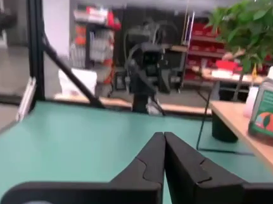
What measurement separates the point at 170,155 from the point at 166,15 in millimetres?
3956

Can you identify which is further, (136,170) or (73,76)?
(73,76)

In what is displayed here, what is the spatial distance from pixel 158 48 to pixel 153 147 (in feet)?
1.501

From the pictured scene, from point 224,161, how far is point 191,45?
3.354 m

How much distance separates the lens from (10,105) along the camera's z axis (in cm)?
74.1

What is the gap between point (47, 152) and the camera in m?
0.481

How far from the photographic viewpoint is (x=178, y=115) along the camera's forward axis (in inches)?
30.55

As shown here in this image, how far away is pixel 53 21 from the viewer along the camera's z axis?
3.717 metres

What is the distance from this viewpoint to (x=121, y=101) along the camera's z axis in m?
0.849

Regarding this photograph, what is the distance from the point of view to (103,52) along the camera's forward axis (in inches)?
103.43

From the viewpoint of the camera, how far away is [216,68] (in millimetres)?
2782

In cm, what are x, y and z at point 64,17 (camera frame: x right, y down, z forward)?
(-127.9, -149.2, 367.4)

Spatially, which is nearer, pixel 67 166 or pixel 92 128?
pixel 67 166

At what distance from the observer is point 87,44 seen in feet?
8.275

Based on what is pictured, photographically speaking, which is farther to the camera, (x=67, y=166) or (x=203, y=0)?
(x=203, y=0)

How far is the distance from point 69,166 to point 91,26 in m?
2.351

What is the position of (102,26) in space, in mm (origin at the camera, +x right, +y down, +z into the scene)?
(-427, -941, 2585)
